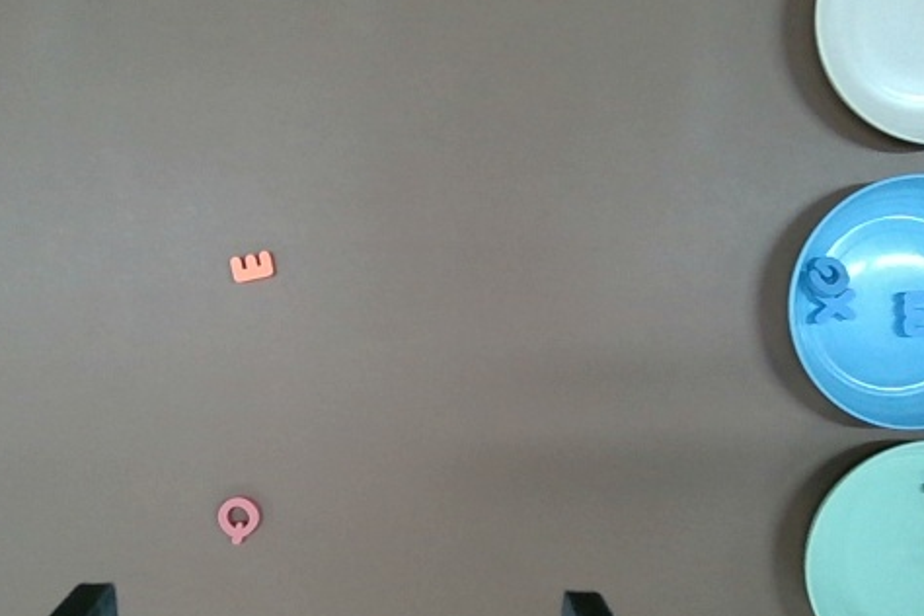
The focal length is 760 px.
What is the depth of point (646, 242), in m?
0.604
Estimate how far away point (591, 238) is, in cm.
60.4
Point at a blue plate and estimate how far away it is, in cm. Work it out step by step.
Pixel: (899, 275)
Opposite edges: (897, 178), (897, 427)
Size in the image = 427 - 178 = 249 px
True size ≈ 19.5 cm
Distance = focal length · true size / size in the image = 760 · 19.5 / 249 = 59.5 cm
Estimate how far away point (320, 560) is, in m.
0.621
